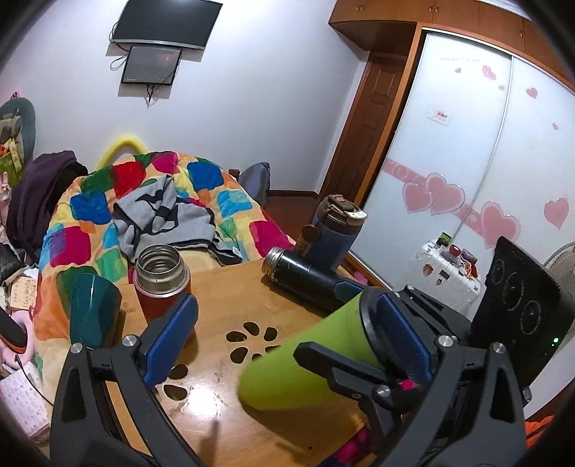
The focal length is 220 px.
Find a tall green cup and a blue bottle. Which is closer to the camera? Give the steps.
Tall green cup: at (274, 383), depth ≈ 14.5 cm
Blue bottle: at (338, 221), depth ≈ 33.8 cm
Depths: 14.5 < 33.8
Closer to the camera: tall green cup
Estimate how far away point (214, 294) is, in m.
0.322
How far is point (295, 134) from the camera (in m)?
2.150
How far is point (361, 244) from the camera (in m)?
1.659
